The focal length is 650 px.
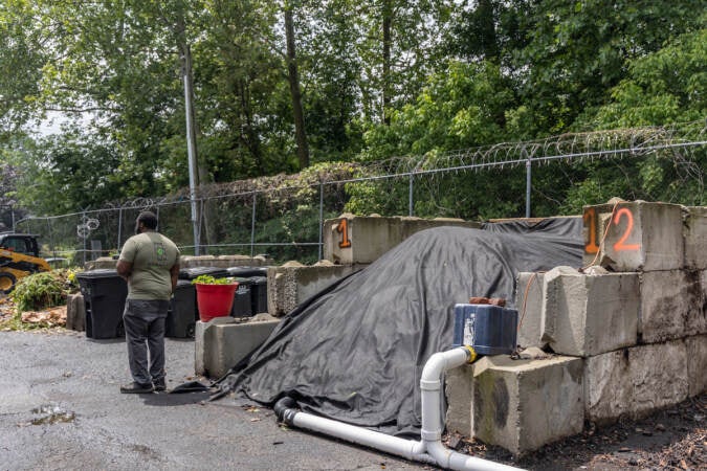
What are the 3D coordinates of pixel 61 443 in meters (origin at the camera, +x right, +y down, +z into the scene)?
(-2.33, 1.66, 5.17)

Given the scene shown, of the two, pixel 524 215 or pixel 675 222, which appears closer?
pixel 675 222

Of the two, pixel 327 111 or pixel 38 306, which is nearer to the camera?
pixel 38 306

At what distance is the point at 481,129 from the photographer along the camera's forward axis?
17.5 metres

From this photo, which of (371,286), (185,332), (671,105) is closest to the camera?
(371,286)

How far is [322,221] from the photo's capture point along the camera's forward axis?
14500 mm

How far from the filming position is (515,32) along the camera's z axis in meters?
21.6

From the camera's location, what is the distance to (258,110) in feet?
92.3

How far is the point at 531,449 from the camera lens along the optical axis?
4.73m

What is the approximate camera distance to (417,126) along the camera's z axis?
1853 centimetres

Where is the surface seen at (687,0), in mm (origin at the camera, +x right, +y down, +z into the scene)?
(8223, -5787, 15961)

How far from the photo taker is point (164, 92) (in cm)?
2595

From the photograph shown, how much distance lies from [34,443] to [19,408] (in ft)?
4.41

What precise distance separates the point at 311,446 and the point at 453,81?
14555 mm

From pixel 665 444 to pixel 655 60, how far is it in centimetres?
1120

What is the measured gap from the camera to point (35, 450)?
4.97 meters

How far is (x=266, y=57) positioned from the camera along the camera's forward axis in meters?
25.5

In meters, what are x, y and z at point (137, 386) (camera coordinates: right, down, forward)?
(-2.34, 1.64, 7.02)

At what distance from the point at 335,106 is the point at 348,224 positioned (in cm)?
1985

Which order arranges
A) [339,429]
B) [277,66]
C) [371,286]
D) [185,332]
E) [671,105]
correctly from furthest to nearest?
[277,66] > [671,105] > [185,332] > [371,286] > [339,429]

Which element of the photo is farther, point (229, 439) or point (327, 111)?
point (327, 111)

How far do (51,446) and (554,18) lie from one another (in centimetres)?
1646

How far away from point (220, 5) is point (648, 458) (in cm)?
2238
